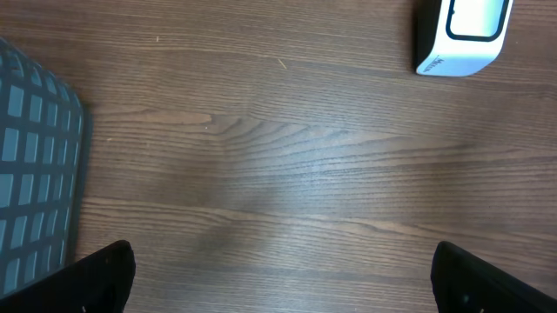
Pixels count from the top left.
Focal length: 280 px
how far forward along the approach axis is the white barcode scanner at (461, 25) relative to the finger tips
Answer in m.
0.312 metres.
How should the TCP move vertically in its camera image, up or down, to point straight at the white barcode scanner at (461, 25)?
Up.
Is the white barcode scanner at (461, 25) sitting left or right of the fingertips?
Right.
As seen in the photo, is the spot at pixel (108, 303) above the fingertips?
No.
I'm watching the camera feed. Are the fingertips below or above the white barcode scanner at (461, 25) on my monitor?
Below.
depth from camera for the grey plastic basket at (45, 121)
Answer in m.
0.273 metres.
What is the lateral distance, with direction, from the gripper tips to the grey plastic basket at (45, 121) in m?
0.229 metres to the left.
